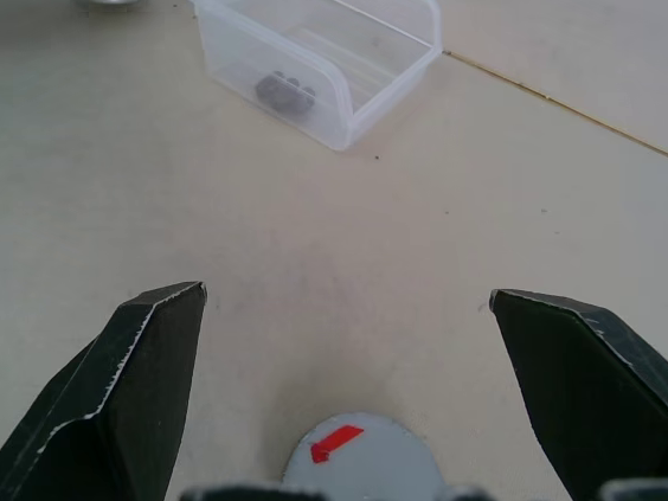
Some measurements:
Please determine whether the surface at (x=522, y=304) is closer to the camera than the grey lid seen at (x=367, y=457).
yep
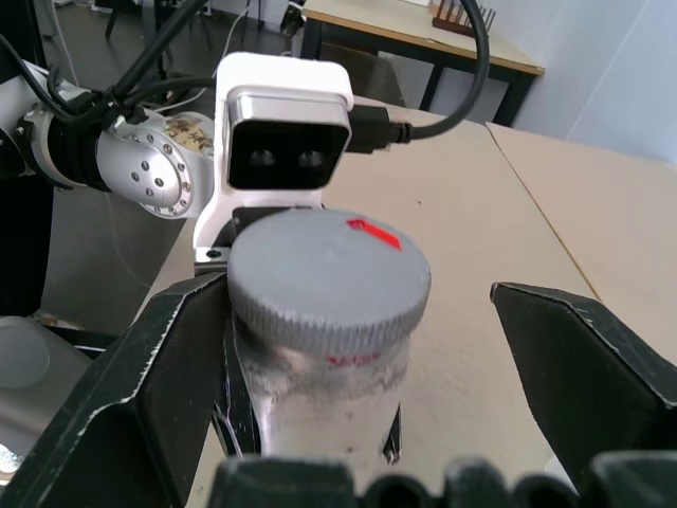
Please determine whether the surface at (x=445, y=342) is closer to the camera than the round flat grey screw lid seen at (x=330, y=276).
nope
